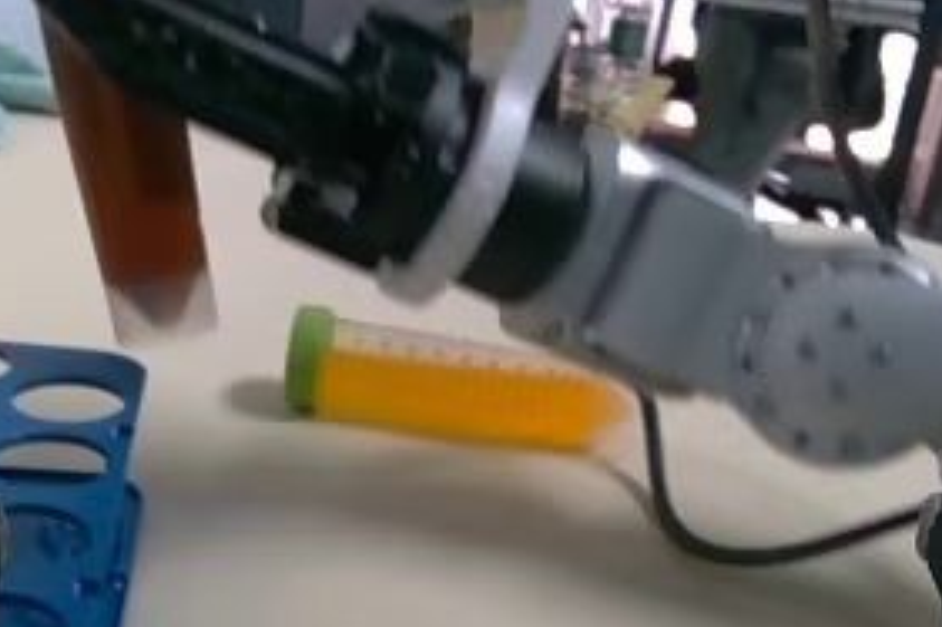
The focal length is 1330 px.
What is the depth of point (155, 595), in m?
0.320
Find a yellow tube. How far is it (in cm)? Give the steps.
Location: (460, 390)
Opposite edges: (290, 356), (618, 425)
Size in the image = √((618 − 290)² + (425 − 356)²) = 335 px
Real size ≈ 10.8 cm
Depth = focal length × real size ÷ size in the image = 1330 × 10.8 ÷ 335 = 42.9 cm
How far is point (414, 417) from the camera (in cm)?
42.0
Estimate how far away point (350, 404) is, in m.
0.420
